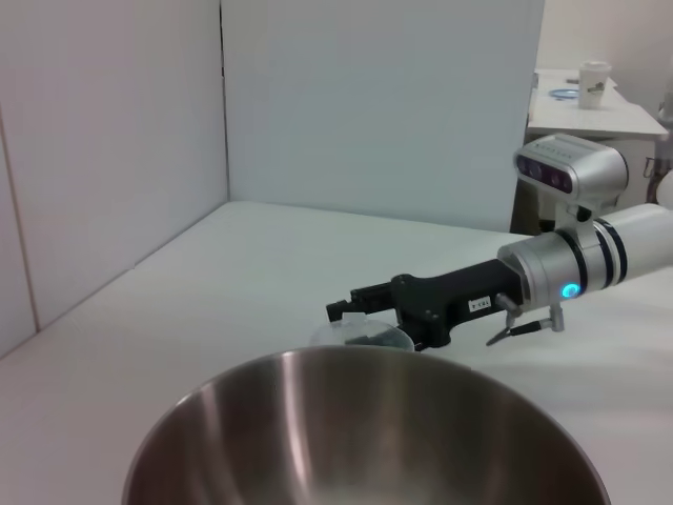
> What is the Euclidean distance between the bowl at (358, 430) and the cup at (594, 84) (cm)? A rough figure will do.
about 165 centimeters
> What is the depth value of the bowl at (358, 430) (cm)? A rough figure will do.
about 41 centimeters
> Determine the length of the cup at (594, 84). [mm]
about 126 millimeters
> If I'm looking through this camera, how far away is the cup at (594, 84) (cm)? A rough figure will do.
about 178 centimeters
